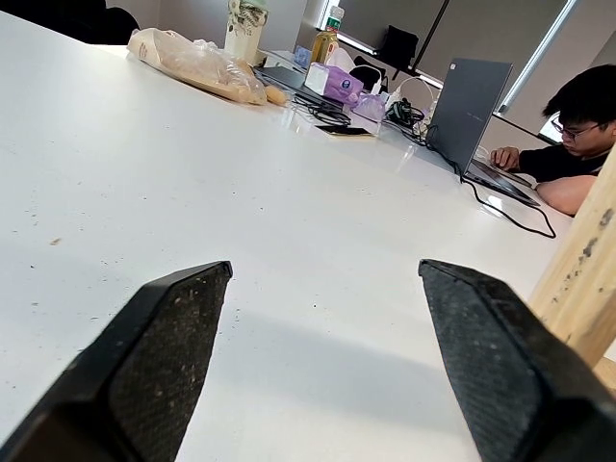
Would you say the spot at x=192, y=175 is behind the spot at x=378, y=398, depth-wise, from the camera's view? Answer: Yes.
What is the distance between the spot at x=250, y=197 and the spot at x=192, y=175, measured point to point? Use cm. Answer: 4.9
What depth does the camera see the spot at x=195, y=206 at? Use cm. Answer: 20.7
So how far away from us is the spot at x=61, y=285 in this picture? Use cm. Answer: 12.5
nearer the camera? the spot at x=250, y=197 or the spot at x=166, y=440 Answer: spot at x=166, y=440
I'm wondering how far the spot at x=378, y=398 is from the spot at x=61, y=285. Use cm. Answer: 15.1
